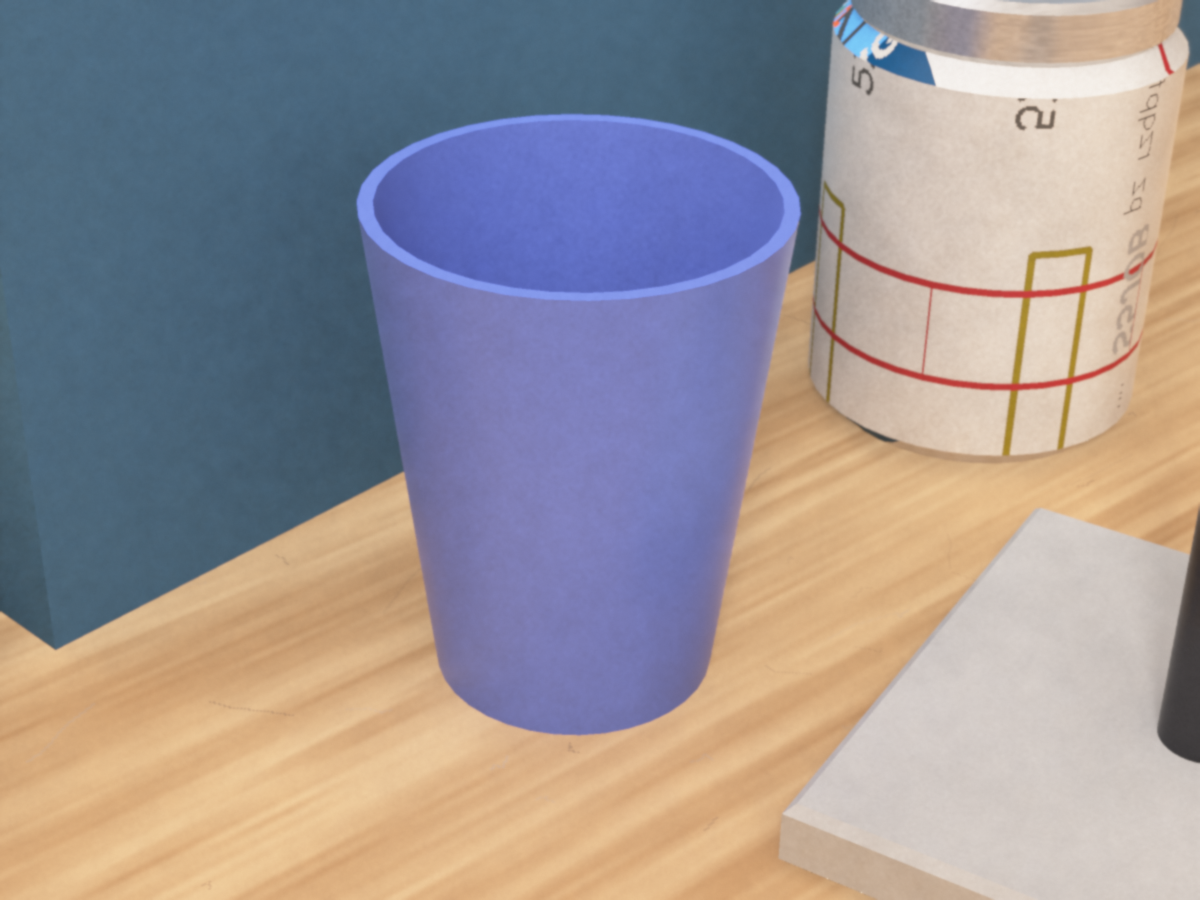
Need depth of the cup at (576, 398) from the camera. 15 inches
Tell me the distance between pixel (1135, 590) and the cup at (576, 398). 6 inches
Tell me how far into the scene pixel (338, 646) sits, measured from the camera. 18 inches
